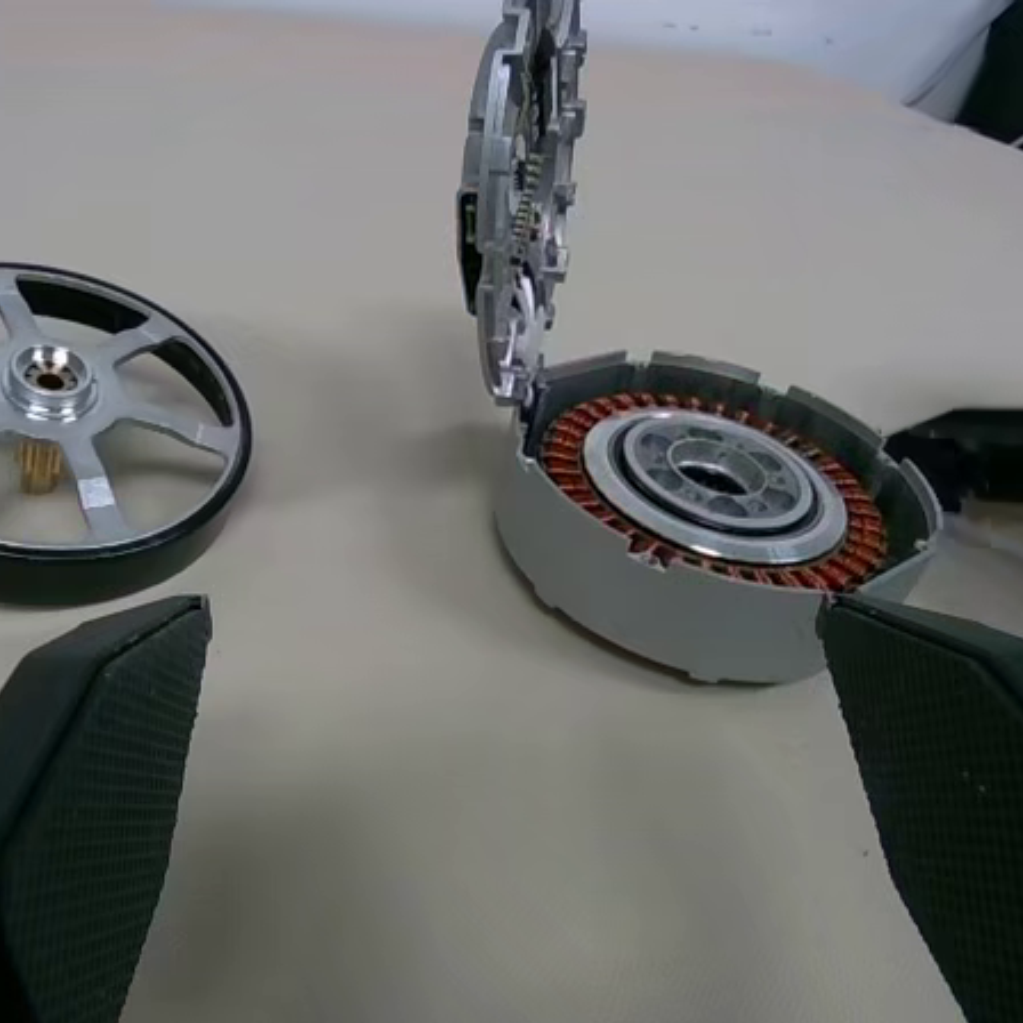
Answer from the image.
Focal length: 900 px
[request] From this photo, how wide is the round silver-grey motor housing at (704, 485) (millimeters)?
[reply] 85 millimeters
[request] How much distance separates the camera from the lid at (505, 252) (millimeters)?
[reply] 153 millimeters
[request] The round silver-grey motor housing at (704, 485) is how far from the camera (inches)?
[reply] 7.9 inches
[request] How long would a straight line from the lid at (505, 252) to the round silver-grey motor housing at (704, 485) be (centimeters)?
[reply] 7.7 centimeters
